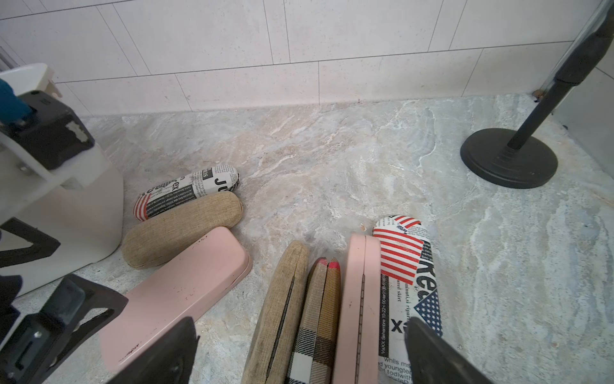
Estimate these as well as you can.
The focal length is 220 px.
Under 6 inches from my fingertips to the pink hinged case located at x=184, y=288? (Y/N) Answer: N.
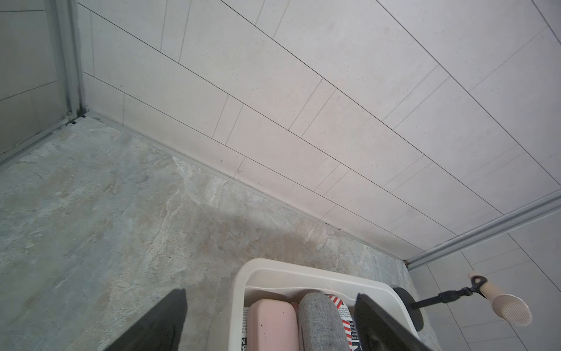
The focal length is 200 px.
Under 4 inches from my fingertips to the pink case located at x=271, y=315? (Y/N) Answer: N.
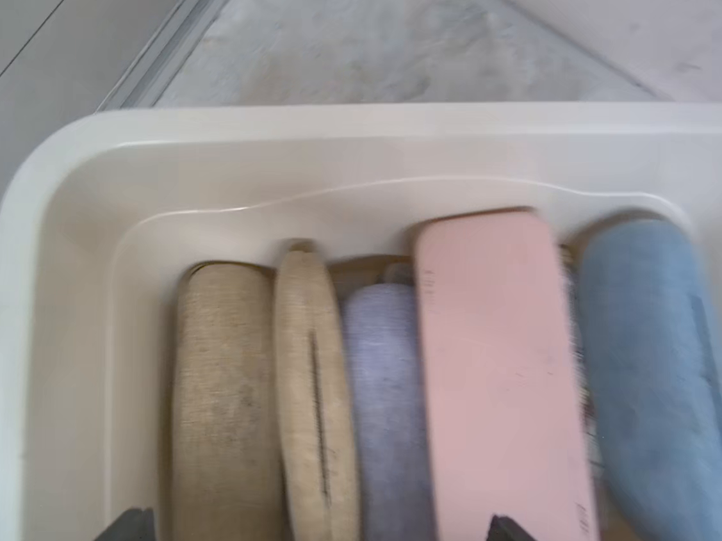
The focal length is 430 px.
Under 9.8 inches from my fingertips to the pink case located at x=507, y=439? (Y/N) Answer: Y.
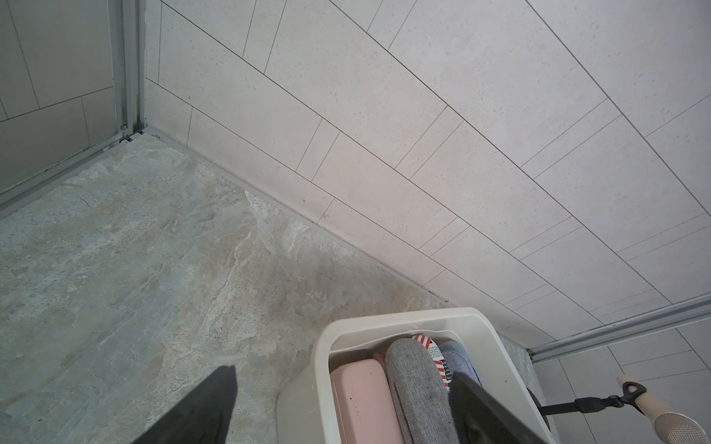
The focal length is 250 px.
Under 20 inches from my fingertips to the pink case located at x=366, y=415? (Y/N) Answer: Y.
